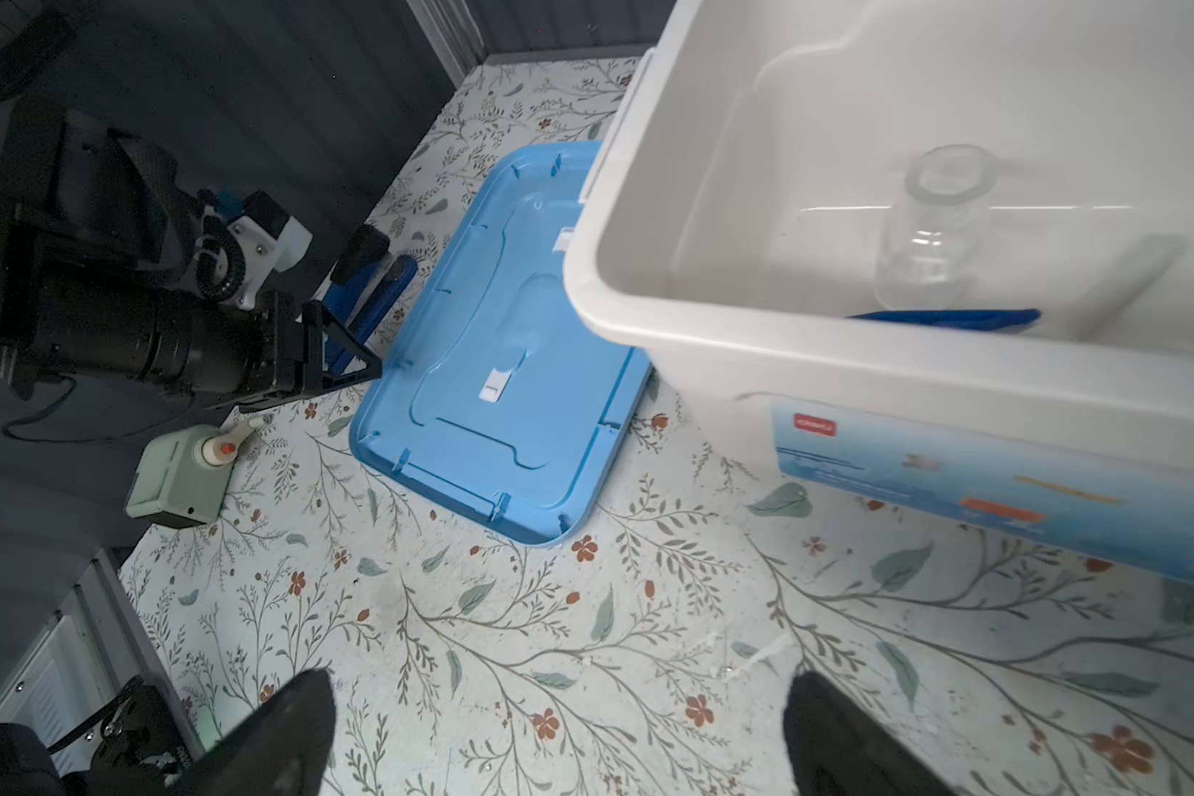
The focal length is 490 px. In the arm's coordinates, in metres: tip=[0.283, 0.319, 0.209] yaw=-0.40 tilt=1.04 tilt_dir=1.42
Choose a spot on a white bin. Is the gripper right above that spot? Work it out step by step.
White bin: pixel (784, 103)
Spot straight below the gripper: (703, 711)
Error right in the image ≈ 0.107 m
Error up in the image ≈ 0.294 m
Image right, in the arm's axes = (cos(yaw), sin(yaw)) = (cos(-0.40), sin(-0.40)) = (0.921, -0.389)
Image up, in the arm's axes = (-sin(yaw), cos(yaw)) = (0.389, 0.921)
Move = error right * image right + error up * image up = 0.107 * (0.921, -0.389) + 0.294 * (0.389, 0.921) = (0.213, 0.229) m
Goal = tip + move = (0.283, 0.319) + (0.213, 0.229) = (0.496, 0.548) m
Distance to move = sqrt(0.213^2 + 0.229^2) = 0.313 m
Lined up (within 0.02 m)? 0.313 >= 0.02, so no
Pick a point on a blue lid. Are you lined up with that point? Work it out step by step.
Blue lid: pixel (510, 458)
Spot straight below the gripper: (703, 711)
Error right in the image ≈ -0.116 m
Error up in the image ≈ 0.155 m
Image right, in the arm's axes = (cos(yaw), sin(yaw)) = (cos(-0.40), sin(-0.40)) = (0.921, -0.389)
Image up, in the arm's axes = (-sin(yaw), cos(yaw)) = (0.389, 0.921)
Move = error right * image right + error up * image up = -0.116 * (0.921, -0.389) + 0.155 * (0.389, 0.921) = (-0.047, 0.188) m
Goal = tip + move = (0.283, 0.319) + (-0.047, 0.188) = (0.236, 0.507) m
Distance to move = sqrt((-0.047)^2 + 0.188^2) = 0.194 m
Lined up (within 0.02 m)? 0.194 >= 0.02, so no
